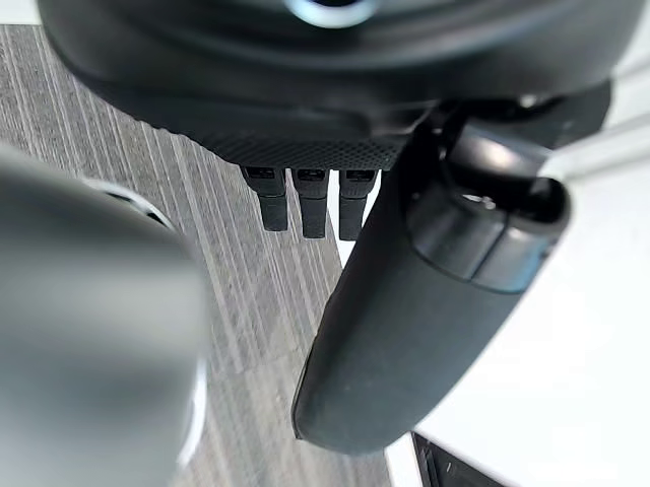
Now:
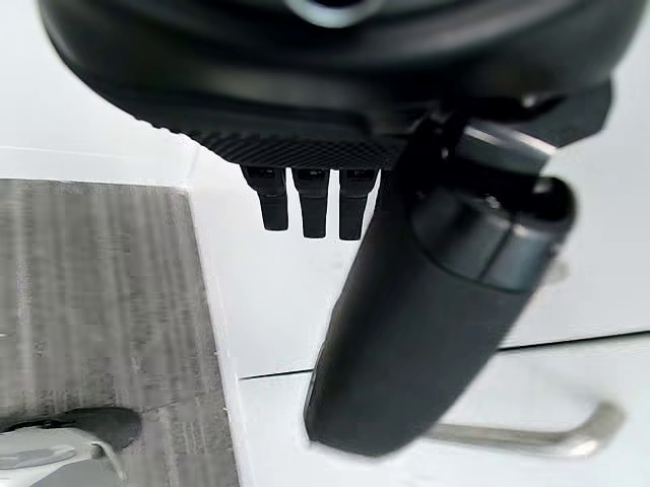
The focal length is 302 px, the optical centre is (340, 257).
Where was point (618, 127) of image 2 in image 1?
out of view
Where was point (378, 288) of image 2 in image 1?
on the gripper
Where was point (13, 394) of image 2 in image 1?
[189, 223]
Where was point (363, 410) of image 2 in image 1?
on the gripper
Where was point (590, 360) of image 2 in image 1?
out of view
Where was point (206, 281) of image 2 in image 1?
hidden
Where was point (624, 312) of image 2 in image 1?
out of view
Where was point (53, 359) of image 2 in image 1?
[212, 198]
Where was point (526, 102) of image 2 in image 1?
on the gripper
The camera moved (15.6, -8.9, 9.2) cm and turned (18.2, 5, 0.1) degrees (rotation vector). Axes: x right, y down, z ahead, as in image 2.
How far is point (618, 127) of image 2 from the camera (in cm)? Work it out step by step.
Match in image 1: out of view, so can't triangulate
Estimated depth ~ 10.2 cm
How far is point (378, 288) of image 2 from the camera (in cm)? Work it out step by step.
Match in image 1: it moves with the camera, so can't triangulate
Estimated depth ~ 4.3 cm
